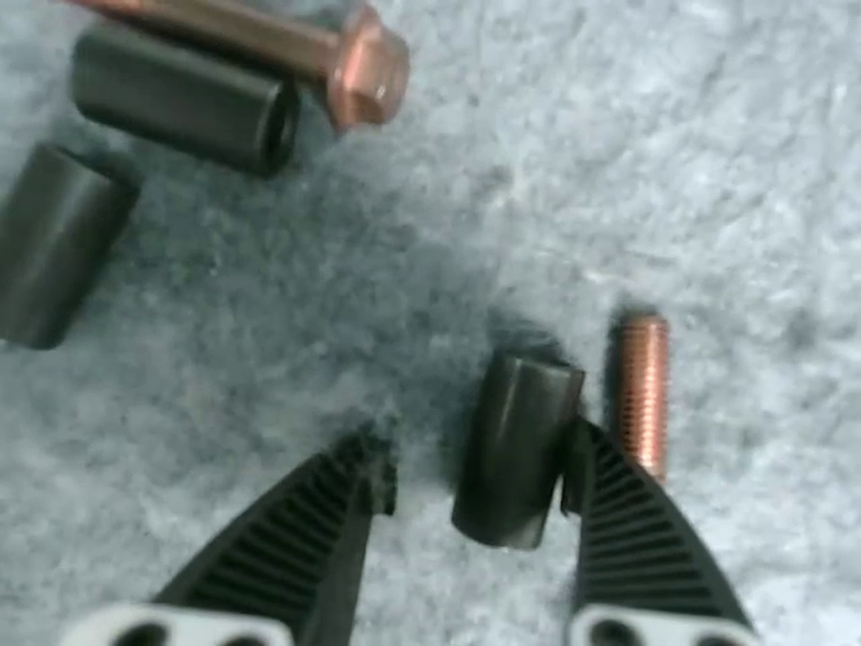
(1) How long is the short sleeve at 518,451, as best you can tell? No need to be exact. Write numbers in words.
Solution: thirty-three millimetres
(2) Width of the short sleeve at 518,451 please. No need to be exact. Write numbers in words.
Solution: seventeen millimetres
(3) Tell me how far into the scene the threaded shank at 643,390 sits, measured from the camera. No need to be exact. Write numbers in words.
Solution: one hundred fourteen millimetres
